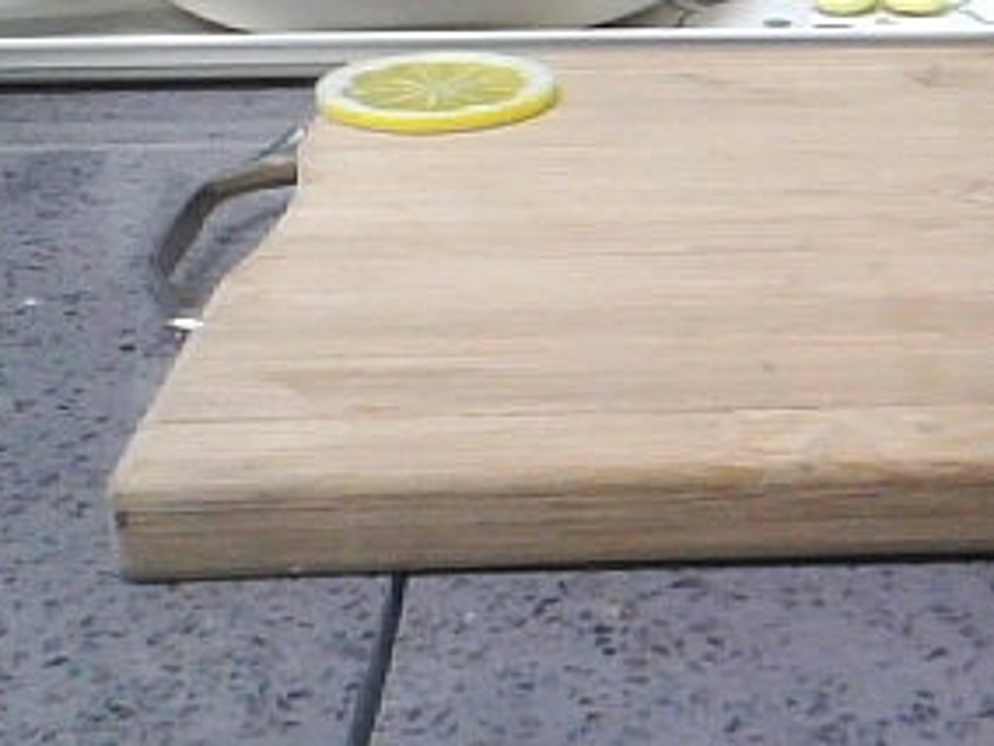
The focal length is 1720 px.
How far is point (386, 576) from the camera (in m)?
0.26
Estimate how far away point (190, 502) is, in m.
0.25
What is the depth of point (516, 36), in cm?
49.4
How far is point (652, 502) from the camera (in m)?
0.26
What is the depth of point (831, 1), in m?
0.56
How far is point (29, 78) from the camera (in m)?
0.49
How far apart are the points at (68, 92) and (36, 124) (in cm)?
1.4
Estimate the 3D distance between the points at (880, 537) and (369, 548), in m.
0.08
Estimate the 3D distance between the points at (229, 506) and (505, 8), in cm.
27.3
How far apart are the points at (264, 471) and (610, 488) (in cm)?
5.0
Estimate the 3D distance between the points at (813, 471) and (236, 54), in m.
0.30
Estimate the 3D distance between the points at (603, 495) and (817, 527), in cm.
3.2
